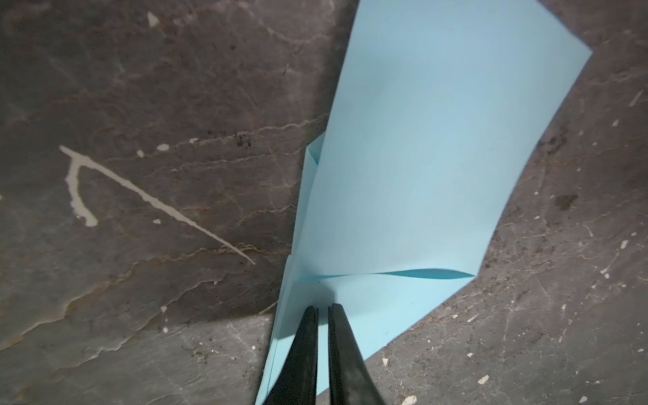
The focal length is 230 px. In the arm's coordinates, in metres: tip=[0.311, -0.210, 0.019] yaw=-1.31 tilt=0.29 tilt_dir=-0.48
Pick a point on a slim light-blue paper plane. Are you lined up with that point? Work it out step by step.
Slim light-blue paper plane: at (460, 75)
Going straight down, the gripper lands at: (319, 311)
Offset right in the picture ~ 0.054 m
Offset up in the picture ~ 0.091 m
Picture right, in the arm's axes = (cos(yaw), sin(yaw)) = (cos(-1.31), sin(-1.31)) = (0.258, -0.966)
Picture up, in the arm's axes = (-sin(yaw), cos(yaw)) = (0.966, 0.258)
Move = offset right * picture right + offset up * picture up = 0.054 * (0.258, -0.966) + 0.091 * (0.966, 0.258) = (0.102, -0.029) m
Target = tip + move = (0.311, -0.210) + (0.102, -0.029) = (0.413, -0.239) m
Distance to move = sqrt(0.102**2 + (-0.029)**2) = 0.106 m
Lined up (within 0.02 m)? 0.106 >= 0.02, so no
